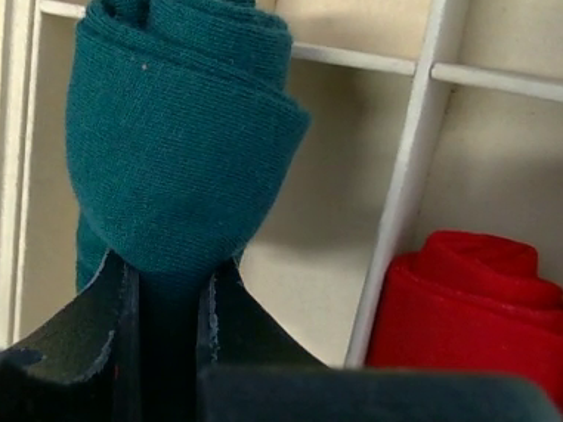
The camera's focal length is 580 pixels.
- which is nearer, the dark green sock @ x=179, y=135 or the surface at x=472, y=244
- the dark green sock @ x=179, y=135
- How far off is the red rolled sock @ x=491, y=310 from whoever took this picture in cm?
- 13.5 cm
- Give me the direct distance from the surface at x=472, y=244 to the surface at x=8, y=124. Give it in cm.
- 14.5 cm
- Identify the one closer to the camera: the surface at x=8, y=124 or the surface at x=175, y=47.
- the surface at x=175, y=47
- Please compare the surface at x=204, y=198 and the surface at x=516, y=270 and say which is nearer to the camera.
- the surface at x=204, y=198
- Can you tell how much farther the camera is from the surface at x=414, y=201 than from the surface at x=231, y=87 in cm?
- 5.6 cm
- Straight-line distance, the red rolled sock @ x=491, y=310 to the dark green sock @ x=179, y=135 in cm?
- 8.0 cm
